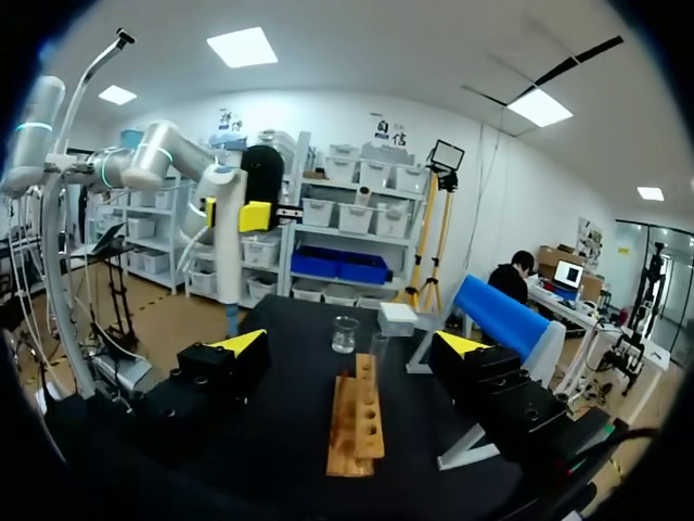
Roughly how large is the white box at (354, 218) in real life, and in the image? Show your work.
True size ≈ 25.2 cm
Edge pixels: (339, 216), (369, 221)
Apparent size = √((369 − 339)² + (221 − 216)²) = 30 px
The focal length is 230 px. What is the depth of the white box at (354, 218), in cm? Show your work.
Distance = focal length × true size / apparent size = 230 × 25.2 / 30 = 193.2 cm
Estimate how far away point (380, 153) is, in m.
2.337
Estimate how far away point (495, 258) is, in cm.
255.9
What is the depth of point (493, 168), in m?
2.369
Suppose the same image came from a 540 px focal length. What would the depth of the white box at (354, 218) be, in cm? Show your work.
Distance = focal length × true size / apparent size = 540 × 25.2 / 30 = 453.6 cm
